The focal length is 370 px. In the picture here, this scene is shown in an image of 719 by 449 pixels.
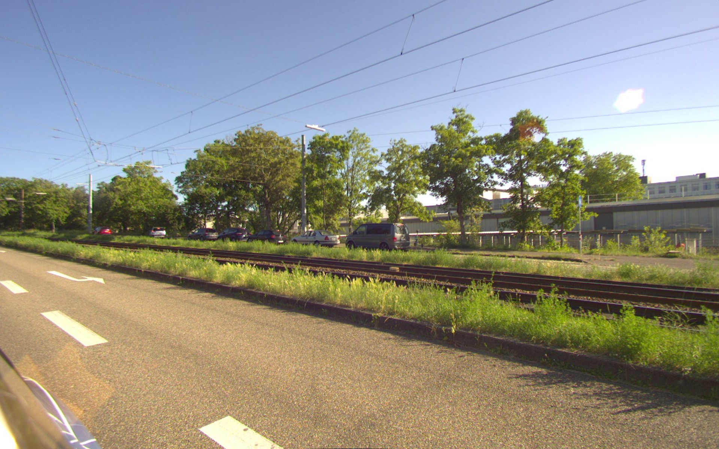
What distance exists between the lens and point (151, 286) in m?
9.72

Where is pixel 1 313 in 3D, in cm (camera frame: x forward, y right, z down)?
(657, -620, 154)

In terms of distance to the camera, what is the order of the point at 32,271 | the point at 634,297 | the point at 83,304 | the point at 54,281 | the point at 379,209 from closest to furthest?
the point at 83,304 → the point at 634,297 → the point at 54,281 → the point at 32,271 → the point at 379,209

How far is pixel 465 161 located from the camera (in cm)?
2495

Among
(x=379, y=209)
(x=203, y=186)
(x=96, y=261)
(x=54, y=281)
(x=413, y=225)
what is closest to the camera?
(x=54, y=281)

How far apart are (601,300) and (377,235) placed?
17.7m

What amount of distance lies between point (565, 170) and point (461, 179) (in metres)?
7.17

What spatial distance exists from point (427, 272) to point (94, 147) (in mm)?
25155

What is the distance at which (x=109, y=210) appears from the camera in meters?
73.3

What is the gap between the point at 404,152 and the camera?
35.2 m

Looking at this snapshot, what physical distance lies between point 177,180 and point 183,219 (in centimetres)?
1875

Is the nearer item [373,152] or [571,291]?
[571,291]

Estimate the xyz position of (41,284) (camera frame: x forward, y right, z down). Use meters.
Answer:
(10.09, -8.45, 1.60)

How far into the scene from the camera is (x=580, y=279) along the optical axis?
34.4 ft

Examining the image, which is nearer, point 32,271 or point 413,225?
point 32,271

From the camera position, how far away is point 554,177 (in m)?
27.6

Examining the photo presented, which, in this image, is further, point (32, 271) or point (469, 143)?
point (469, 143)

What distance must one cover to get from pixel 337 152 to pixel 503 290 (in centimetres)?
3163

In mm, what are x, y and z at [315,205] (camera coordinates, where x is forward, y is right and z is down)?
(45547, -4672, -2100)

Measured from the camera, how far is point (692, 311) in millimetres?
6622

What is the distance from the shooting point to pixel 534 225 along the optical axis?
27.4m

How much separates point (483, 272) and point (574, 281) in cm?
284

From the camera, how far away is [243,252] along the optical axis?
21.9 m
